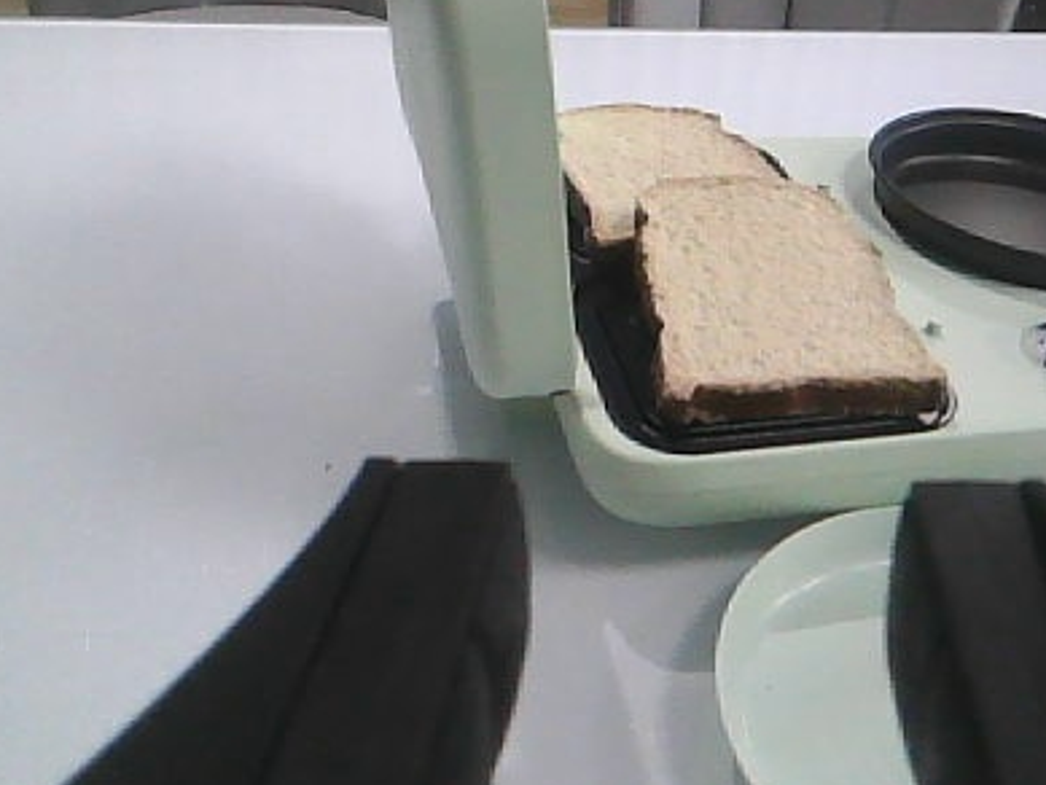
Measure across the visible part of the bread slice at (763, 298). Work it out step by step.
True span ≈ 10.0 cm
Edge pixels: (642, 303), (890, 293)
Span in the image = √((890 - 642)² + (303 - 293)²) = 248 px
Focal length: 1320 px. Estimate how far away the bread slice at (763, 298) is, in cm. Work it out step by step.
Distance from the camera = focal length × true span / span in the image = 1320 × 10.0 / 248 = 53.2 cm
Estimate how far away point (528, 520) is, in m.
0.496
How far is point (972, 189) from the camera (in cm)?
68.3
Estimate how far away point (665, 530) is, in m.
0.500
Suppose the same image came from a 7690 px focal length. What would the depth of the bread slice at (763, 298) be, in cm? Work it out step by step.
Distance from the camera = focal length × true span / span in the image = 7690 × 10.0 / 248 = 310.1 cm
